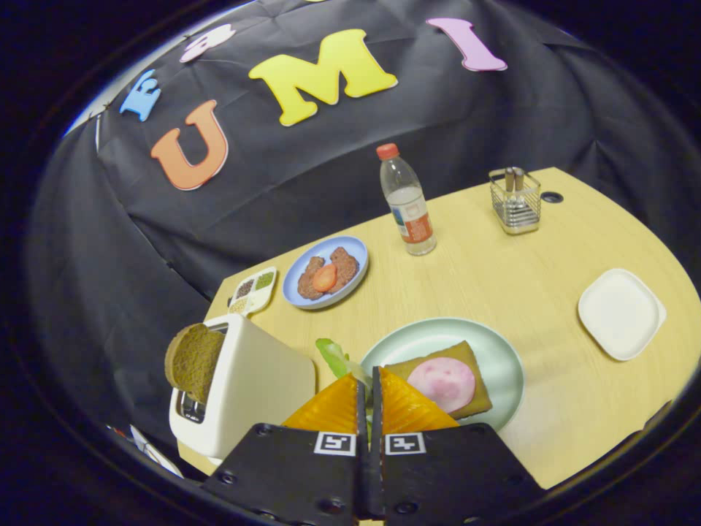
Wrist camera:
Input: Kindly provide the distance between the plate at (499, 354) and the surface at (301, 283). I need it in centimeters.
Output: 41.5 centimeters
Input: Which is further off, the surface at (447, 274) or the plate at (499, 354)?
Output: The surface at (447, 274)
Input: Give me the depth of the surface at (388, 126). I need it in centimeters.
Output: 55.9 centimeters
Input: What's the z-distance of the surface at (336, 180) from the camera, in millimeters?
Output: 673 millimeters
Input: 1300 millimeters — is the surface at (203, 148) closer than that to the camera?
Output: Yep
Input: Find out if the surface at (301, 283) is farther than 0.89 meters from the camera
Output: Nope
